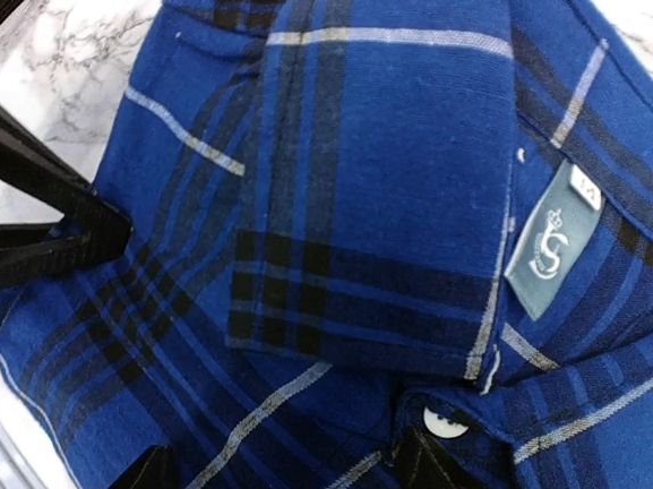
Operator: Which way, left or right, should you tell someone standing in front of the camera and facing it to turn so the white button at (x=440, y=427) is straight ahead?
Robot: left
Operator: Which image half, left or right, should the arm drop a lid in so it is on the other side from the white button at (x=440, y=427)?
Robot: left
